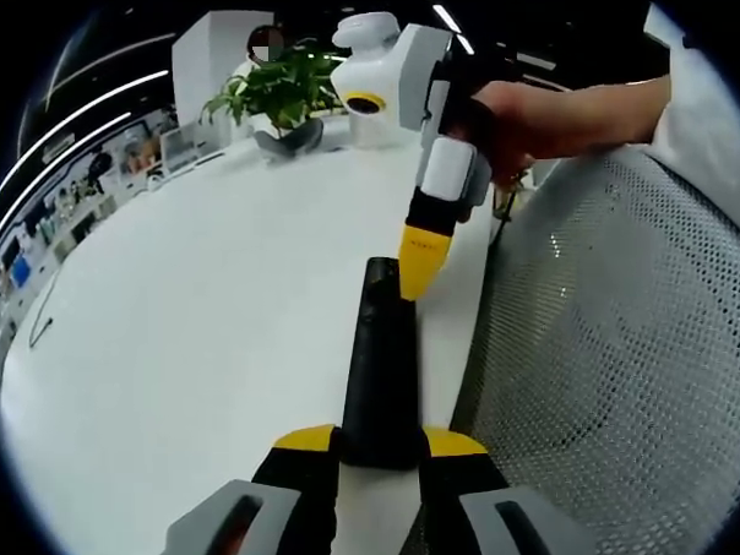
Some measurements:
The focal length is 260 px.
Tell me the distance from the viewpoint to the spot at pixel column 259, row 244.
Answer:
approx. 26.6 cm
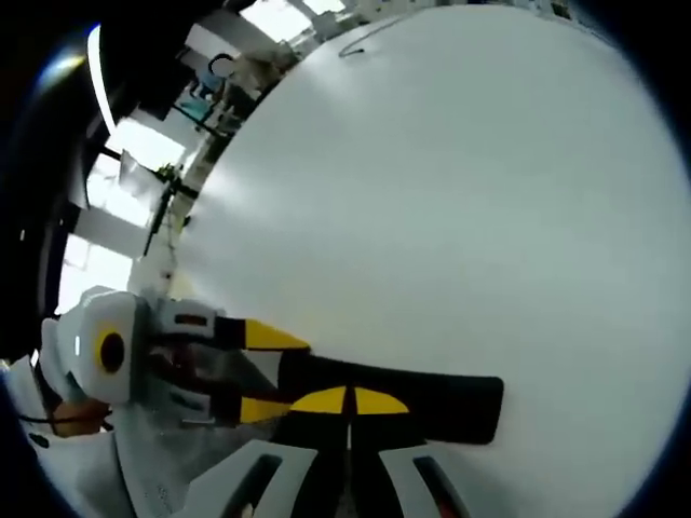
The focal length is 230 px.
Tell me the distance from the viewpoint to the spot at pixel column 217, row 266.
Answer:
approx. 31.2 cm
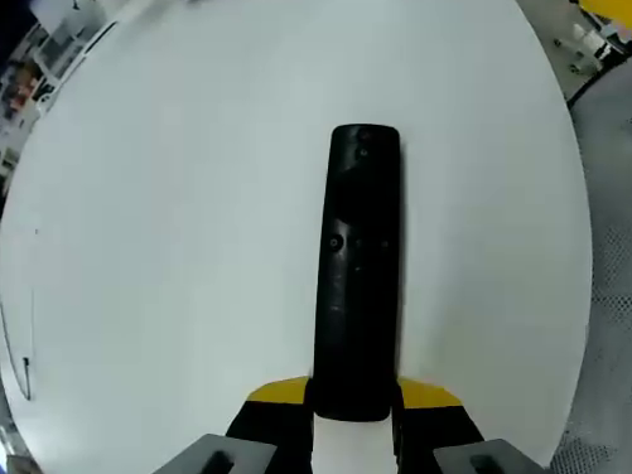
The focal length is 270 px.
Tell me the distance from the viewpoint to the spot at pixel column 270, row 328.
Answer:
approx. 13.7 cm
